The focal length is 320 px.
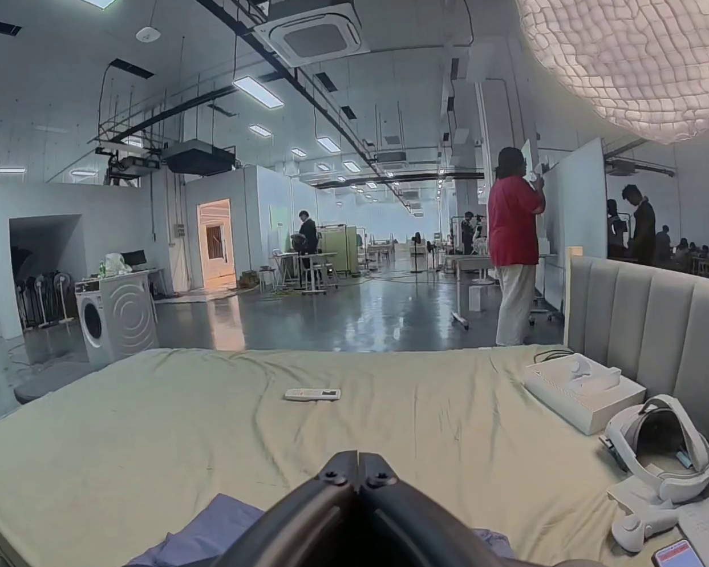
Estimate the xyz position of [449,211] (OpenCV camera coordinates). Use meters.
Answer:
(2.134, -1.656, 7.061)

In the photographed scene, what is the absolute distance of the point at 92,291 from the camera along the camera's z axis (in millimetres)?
2246

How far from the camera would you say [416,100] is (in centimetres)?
726.1

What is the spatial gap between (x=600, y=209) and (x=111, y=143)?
798.2cm

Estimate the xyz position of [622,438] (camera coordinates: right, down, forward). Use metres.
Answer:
(0.506, 0.273, 0.423)

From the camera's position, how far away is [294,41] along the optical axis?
9.774ft

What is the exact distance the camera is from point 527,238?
2.196m

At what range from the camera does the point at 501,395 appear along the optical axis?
78.0 centimetres

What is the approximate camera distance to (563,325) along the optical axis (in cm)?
300.3

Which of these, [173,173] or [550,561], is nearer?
[550,561]

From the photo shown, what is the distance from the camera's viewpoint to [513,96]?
5310mm

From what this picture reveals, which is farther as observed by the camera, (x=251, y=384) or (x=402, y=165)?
(x=402, y=165)

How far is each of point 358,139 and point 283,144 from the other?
1890 millimetres

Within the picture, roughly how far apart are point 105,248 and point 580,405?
26.809ft

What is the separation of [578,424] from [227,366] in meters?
1.148

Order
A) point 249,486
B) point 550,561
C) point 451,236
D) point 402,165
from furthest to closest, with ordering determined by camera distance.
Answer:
point 402,165
point 451,236
point 249,486
point 550,561

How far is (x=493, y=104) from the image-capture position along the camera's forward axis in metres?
5.411

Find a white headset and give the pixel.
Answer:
(661, 450)
